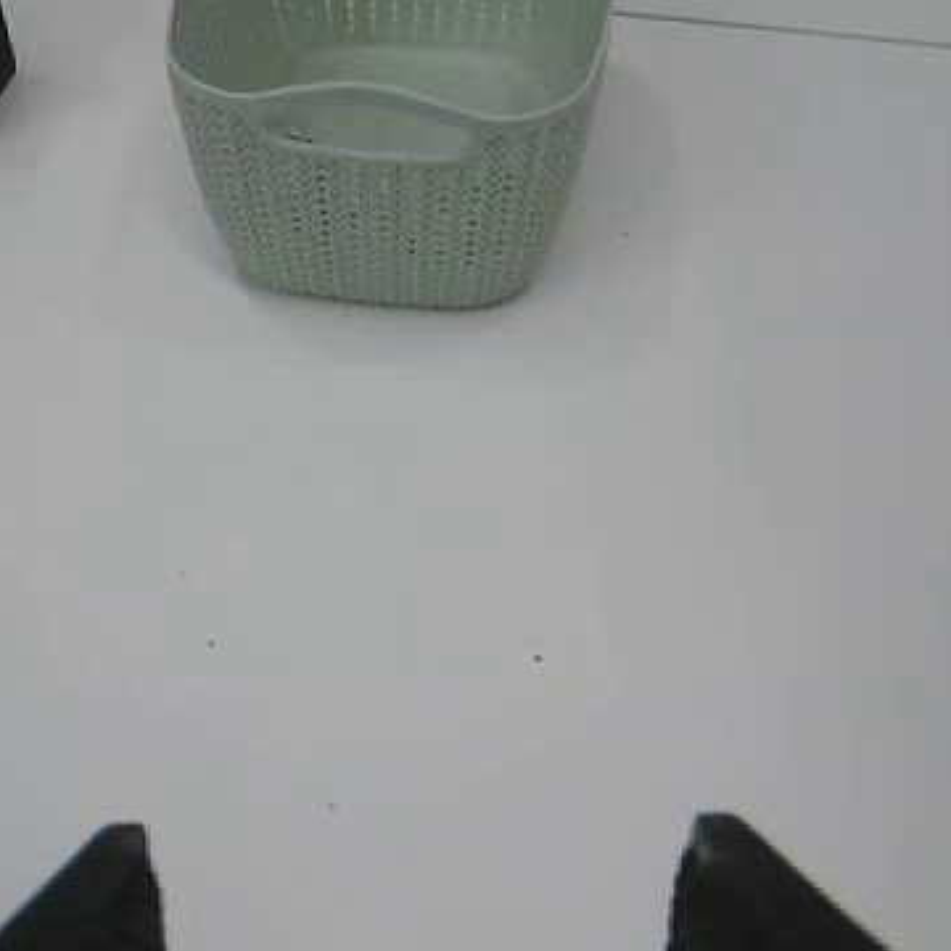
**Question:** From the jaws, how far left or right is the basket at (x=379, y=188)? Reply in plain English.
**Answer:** 0.4 centimeters to the left, approximately.

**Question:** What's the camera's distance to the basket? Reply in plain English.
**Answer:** 44.2 centimeters.

